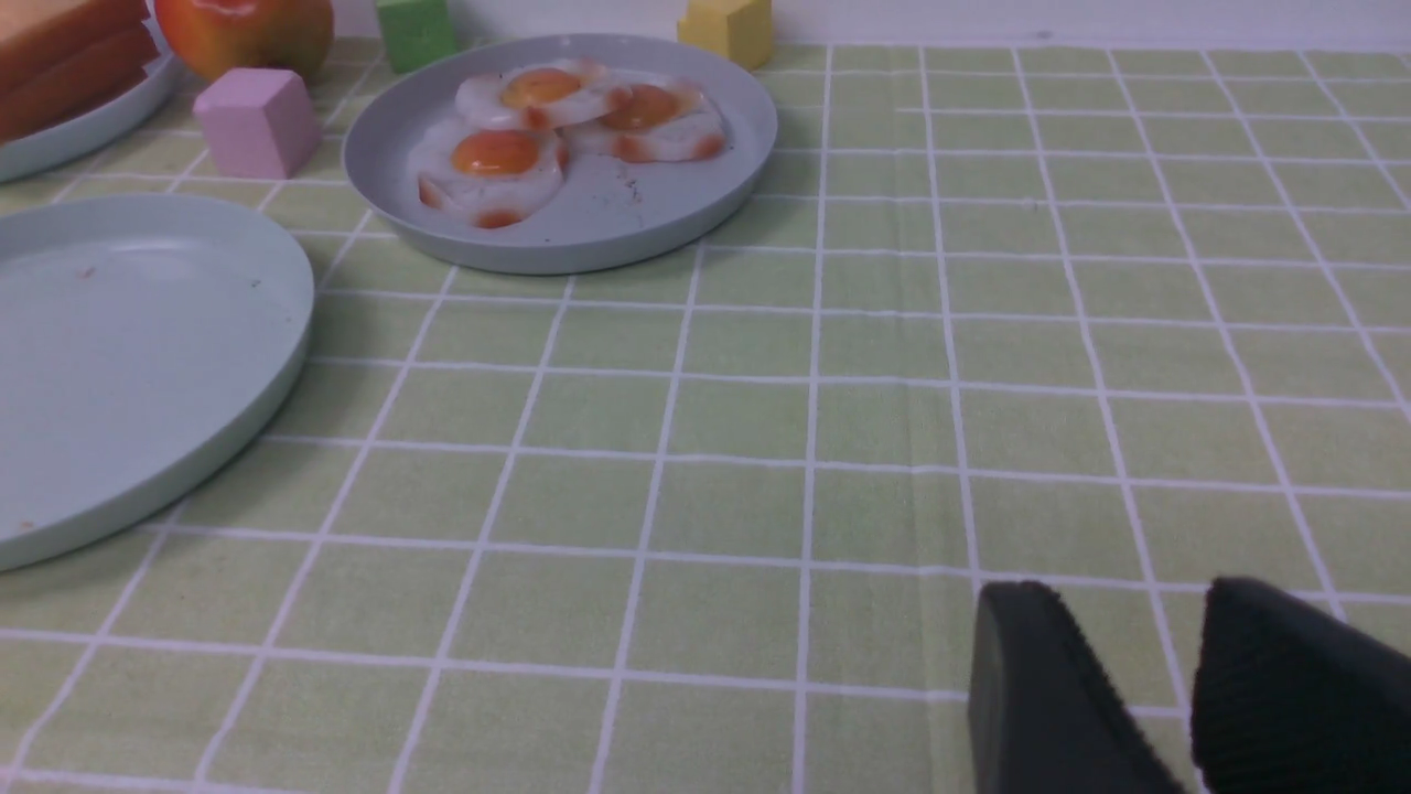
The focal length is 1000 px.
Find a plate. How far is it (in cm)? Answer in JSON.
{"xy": [629, 211], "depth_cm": 41.5}
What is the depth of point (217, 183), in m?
0.448
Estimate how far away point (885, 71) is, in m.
0.505
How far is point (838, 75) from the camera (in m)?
0.503
